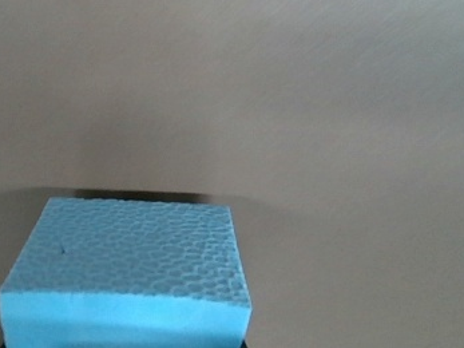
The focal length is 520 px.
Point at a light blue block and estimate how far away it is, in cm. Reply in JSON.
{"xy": [125, 305], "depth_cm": 11.8}
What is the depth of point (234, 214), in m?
0.19
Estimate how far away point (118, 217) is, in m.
0.16
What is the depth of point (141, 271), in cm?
12.7
